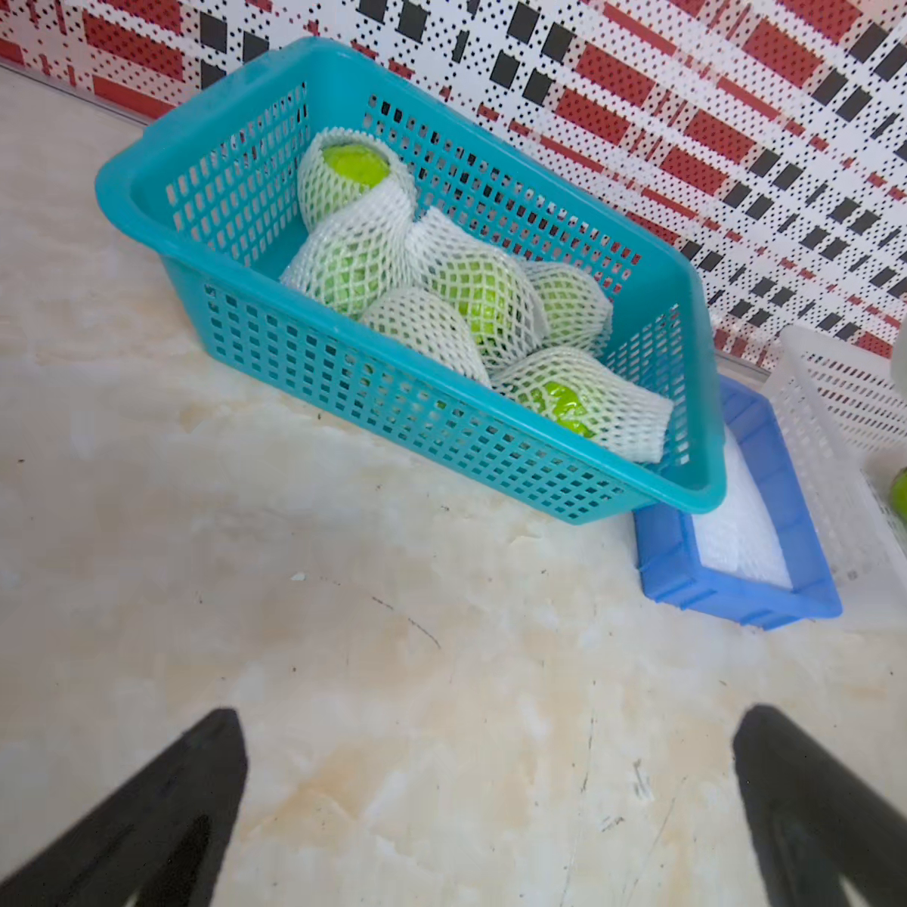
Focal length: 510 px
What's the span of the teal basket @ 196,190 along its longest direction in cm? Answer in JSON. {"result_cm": 35}
